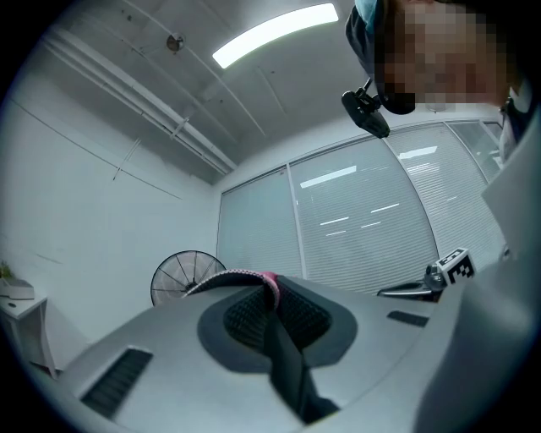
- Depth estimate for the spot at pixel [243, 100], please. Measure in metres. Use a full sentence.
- As far as I can tell, the spot at pixel [243, 100] is 1.54 metres from the camera.
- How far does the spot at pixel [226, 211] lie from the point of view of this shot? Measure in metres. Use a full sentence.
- The spot at pixel [226, 211] appears at a camera distance of 1.65 metres.
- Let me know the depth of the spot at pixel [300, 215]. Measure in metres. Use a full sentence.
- The distance between the camera and the spot at pixel [300, 215] comes out to 1.15 metres.
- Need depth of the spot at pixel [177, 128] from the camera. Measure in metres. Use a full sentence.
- From where the picture was taken, the spot at pixel [177, 128] is about 1.07 metres away.
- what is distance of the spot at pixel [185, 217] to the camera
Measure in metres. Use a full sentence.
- In this image, the depth of the spot at pixel [185, 217] is roughly 1.46 metres.
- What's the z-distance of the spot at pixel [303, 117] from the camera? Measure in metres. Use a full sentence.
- The distance between the lens and the spot at pixel [303, 117] is 1.54 metres.
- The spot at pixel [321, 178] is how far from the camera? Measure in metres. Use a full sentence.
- From the viewpoint of this photo, the spot at pixel [321, 178] is 1.16 metres away.
